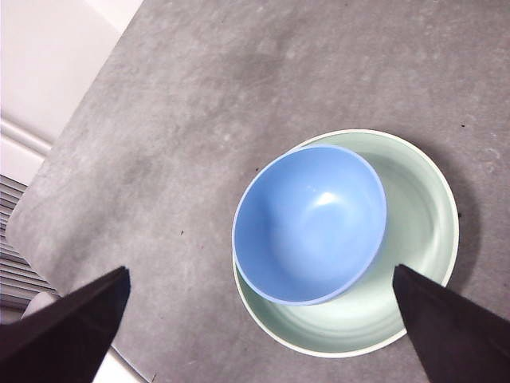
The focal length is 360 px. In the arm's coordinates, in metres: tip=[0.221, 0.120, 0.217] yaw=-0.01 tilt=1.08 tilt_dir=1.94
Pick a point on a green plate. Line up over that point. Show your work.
Green plate: pixel (418, 215)
Where the gripper would land: (413, 360)
Error right in the picture ≈ 0.029 m
Error up in the picture ≈ 0.106 m
Picture right, in the arm's axes = (cos(yaw), sin(yaw)) = (cos(-0.01), sin(-0.01)) = (1.000, -0.010)
Picture up, in the arm's axes = (-sin(yaw), cos(yaw)) = (0.010, 1.000)
Move = error right × picture right + error up × picture up = 0.029 × (1.000, -0.010) + 0.106 × (0.010, 1.000) = (0.030, 0.106) m
Target = tip + move = (0.221, 0.120) + (0.030, 0.106) = (0.251, 0.226) m
Distance to move = √(0.030² + 0.106²) = 0.110 m
Lined up before the move (within 0.02 m)? 0.110 ≥ 0.02, so no
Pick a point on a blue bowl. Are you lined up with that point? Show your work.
Blue bowl: pixel (310, 223)
Where the gripper would land: (413, 360)
Error right in the picture ≈ -0.065 m
Error up in the picture ≈ 0.121 m
Picture right, in the arm's axes = (cos(yaw), sin(yaw)) = (cos(-0.01), sin(-0.01)) = (1.000, -0.010)
Picture up, in the arm's axes = (-sin(yaw), cos(yaw)) = (0.010, 1.000)
Move = error right × picture right + error up × picture up = -0.065 × (1.000, -0.010) + 0.121 × (0.010, 1.000) = (-0.064, 0.122) m
Target = tip + move = (0.221, 0.120) + (-0.064, 0.122) = (0.157, 0.242) m
Distance to move = √((-0.064)² + 0.122²) = 0.138 m
Lined up (within 0.02 m)? 0.138 ≥ 0.02, so no
